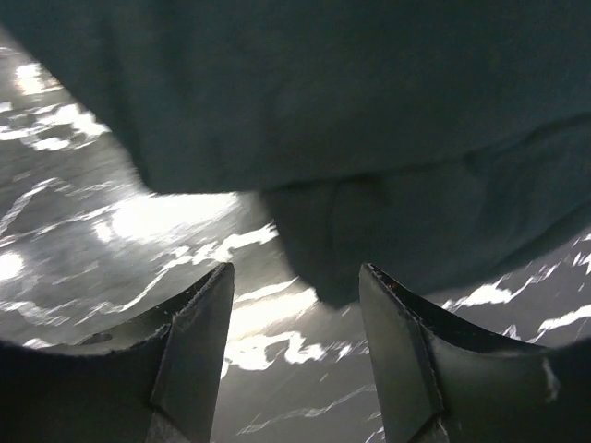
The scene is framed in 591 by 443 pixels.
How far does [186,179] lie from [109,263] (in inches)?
2.77

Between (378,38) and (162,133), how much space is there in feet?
0.419

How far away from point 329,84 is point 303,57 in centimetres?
1.9

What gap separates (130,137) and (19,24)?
7.5 cm

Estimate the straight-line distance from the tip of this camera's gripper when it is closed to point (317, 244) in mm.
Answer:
68

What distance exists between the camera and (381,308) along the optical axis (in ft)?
0.365

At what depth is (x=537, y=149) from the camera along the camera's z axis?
0.689 ft

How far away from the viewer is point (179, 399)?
0.084 m

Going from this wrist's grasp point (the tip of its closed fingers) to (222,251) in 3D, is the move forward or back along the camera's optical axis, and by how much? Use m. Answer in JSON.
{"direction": "forward", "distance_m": 0.067}

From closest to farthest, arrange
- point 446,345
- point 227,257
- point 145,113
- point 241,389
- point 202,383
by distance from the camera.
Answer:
point 446,345
point 202,383
point 145,113
point 227,257
point 241,389

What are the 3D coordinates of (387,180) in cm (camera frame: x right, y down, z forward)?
(5.1, -2.6, 21.0)

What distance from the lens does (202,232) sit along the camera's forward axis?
0.213m

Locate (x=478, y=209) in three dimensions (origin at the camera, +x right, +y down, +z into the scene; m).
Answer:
(0.108, -0.009, 0.217)

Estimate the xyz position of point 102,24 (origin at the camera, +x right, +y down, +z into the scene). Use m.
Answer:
(-0.102, -0.104, 0.184)

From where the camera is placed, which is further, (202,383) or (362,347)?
(362,347)

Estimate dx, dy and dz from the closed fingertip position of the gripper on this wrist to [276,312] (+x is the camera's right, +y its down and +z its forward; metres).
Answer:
(-0.012, 0.035, 0.079)

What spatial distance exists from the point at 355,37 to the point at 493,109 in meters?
0.088

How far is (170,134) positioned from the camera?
0.199 metres

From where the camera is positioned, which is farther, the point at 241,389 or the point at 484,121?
the point at 241,389

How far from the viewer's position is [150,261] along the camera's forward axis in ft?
0.710

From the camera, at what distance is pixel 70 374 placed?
4.6 cm

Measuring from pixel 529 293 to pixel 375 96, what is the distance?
16.2 centimetres

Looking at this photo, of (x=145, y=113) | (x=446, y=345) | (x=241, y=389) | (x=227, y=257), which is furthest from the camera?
(x=241, y=389)

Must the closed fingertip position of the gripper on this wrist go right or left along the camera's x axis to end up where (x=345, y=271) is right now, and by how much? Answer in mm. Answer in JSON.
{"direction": "right", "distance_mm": 30}

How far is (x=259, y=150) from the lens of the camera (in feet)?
0.666

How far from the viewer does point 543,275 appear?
23.0 centimetres
